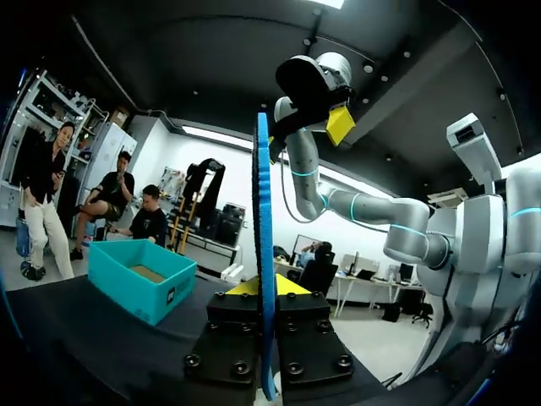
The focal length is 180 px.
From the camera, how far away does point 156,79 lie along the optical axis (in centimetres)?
230.6

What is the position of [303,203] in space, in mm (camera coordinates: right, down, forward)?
(129, -14, 656)

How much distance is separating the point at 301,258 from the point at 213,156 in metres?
2.561

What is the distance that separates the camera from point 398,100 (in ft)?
4.569

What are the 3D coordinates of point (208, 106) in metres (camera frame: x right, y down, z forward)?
(-1.251, -2.084, 3.108)

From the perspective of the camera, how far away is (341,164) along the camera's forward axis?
3207mm

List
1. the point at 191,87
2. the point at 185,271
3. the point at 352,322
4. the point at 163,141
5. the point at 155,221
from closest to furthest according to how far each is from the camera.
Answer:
the point at 185,271
the point at 155,221
the point at 352,322
the point at 191,87
the point at 163,141

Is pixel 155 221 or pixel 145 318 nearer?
pixel 145 318

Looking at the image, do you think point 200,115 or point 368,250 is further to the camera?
point 368,250

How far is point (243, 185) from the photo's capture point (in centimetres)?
336.0

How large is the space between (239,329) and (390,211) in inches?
20.75

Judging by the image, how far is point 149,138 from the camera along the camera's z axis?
2.722 metres

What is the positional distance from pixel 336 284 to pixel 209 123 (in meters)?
4.061

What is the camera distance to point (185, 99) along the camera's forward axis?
3067 mm

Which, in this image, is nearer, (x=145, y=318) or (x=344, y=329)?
(x=145, y=318)

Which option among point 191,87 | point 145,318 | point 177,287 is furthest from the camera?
point 191,87

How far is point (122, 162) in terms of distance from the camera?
1.731 metres

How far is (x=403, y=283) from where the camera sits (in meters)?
2.960

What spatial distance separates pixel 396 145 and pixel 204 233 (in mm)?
3836

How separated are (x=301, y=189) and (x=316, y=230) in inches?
115.01

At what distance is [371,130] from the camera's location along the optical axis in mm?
2617

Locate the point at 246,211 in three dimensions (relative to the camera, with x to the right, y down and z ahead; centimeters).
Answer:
(-42.0, 8.5, 329.6)

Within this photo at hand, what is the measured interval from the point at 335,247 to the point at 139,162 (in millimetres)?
4203
